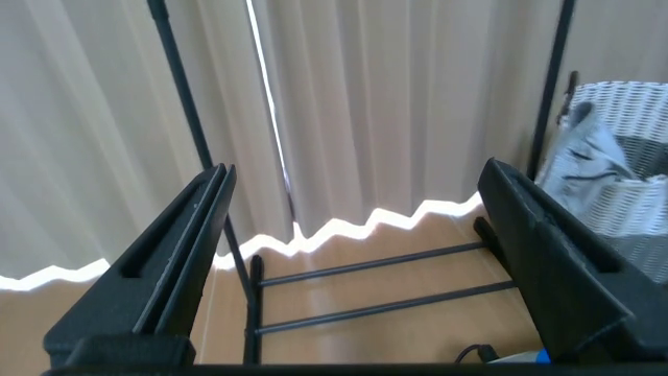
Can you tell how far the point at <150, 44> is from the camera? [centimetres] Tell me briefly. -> It's 78.0 centimeters away.
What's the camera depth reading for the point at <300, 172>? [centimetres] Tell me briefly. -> Maybe 102.4 centimeters.
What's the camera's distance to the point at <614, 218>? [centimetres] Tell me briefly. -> 58.9 centimeters, roughly.
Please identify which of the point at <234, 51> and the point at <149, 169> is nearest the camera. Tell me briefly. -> Going with the point at <234, 51>.
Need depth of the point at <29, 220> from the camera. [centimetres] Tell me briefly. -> Roughly 99.5 centimeters.
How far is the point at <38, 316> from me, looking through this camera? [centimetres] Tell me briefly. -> It's roughly 95.6 centimeters from the lens.
